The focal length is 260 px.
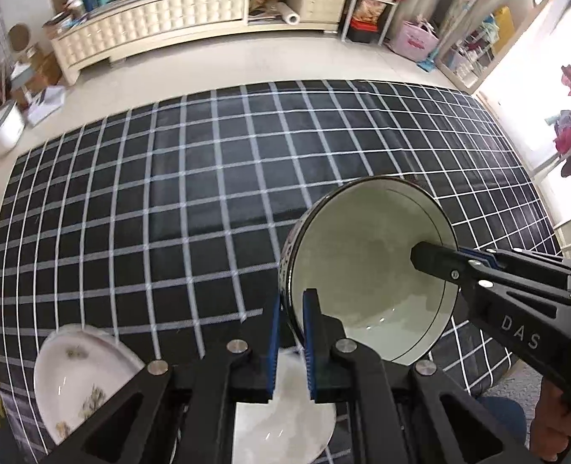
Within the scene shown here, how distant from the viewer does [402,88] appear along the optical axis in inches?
17.74

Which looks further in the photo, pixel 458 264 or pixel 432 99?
pixel 432 99

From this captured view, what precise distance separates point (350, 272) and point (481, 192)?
0.391m

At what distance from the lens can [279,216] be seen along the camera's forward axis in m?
0.307

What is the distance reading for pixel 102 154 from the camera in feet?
1.037

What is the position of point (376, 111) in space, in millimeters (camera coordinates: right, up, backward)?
(160, 213, -404)

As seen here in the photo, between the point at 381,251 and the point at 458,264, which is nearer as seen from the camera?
the point at 458,264

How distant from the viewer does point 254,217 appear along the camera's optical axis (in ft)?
0.994

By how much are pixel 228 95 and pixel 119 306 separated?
353 millimetres

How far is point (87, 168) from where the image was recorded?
304 millimetres

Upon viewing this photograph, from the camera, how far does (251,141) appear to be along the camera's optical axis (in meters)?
0.346

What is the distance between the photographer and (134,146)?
32.6cm

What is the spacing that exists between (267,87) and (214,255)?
11.88 inches

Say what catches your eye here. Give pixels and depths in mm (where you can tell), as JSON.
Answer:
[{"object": "white plate", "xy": [281, 421], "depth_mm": 214}, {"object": "checked cloth", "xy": [185, 197], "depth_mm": 303}, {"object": "flowered plate", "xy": [75, 375]}, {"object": "tufted cabinet", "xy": [168, 23], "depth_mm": 952}]

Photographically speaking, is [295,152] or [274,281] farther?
[295,152]

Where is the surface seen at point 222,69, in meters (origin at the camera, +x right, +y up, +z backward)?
(-0.310, 0.787, -1.060)

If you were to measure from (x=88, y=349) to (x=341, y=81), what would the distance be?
1.842 ft

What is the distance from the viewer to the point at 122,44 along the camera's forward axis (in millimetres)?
939
